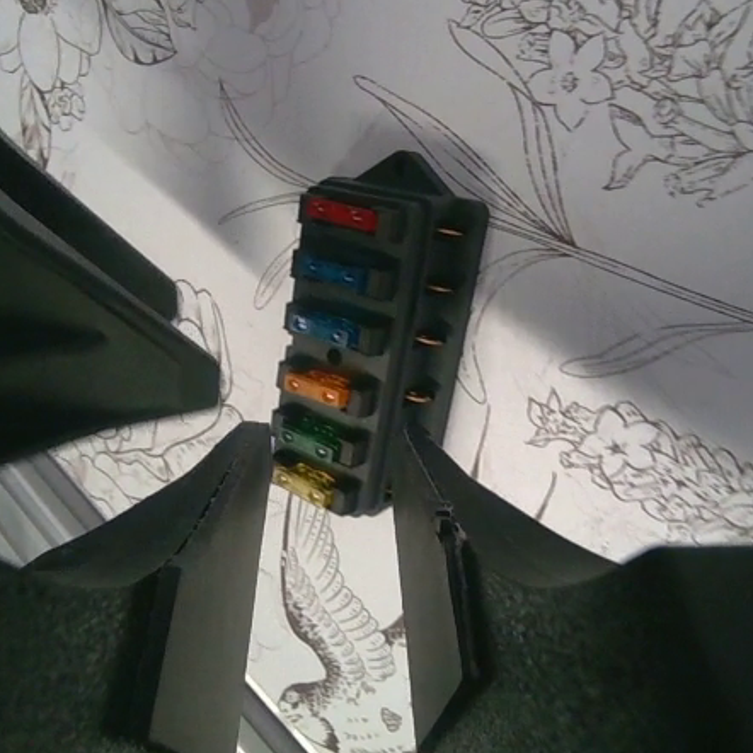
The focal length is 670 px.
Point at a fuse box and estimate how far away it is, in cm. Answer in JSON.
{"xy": [389, 252], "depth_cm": 16.9}
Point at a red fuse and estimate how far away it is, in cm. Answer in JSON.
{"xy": [324, 210], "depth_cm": 17.3}
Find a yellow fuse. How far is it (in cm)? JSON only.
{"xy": [309, 482], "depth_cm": 18.8}
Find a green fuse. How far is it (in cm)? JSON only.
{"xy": [305, 431], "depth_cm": 18.8}
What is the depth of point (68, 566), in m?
0.070
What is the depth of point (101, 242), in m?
0.196
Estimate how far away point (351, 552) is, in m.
0.231
